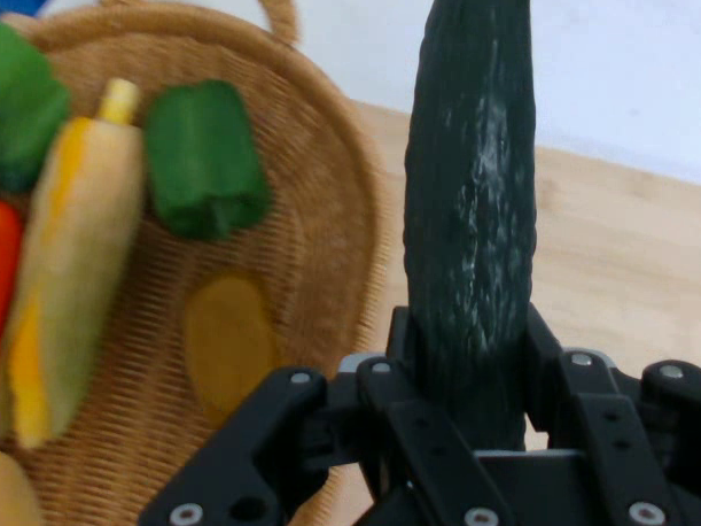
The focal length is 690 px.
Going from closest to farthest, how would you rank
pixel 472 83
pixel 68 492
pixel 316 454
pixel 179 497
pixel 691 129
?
pixel 179 497
pixel 316 454
pixel 472 83
pixel 68 492
pixel 691 129

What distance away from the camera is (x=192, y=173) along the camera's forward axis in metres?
0.375

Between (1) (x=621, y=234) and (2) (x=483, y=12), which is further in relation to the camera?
(1) (x=621, y=234)

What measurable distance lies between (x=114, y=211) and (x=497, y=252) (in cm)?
28.1

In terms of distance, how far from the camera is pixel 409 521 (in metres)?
0.101

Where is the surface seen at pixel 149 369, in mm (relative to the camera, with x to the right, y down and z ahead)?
(-118, 63, 412)

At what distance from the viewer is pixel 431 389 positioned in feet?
0.563

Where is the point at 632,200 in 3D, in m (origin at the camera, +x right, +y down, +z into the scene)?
(0.190, -0.042, 0.472)

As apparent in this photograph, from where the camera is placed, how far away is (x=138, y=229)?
42.3 cm

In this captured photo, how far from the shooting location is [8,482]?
0.349m

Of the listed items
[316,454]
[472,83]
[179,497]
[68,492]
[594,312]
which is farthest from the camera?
[594,312]

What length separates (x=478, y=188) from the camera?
16.6 centimetres

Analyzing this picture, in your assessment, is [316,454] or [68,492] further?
[68,492]

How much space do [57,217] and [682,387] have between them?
0.323m

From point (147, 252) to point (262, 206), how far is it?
0.249 ft

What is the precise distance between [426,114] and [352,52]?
1.078ft

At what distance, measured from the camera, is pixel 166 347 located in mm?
415

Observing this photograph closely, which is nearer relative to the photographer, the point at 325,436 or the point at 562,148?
the point at 325,436

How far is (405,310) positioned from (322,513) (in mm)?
197

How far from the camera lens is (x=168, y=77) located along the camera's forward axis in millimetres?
421

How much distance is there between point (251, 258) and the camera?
16.99 inches

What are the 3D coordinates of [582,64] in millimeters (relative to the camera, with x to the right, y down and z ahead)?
(166, -142, 501)

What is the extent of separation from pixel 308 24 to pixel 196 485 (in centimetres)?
42.5
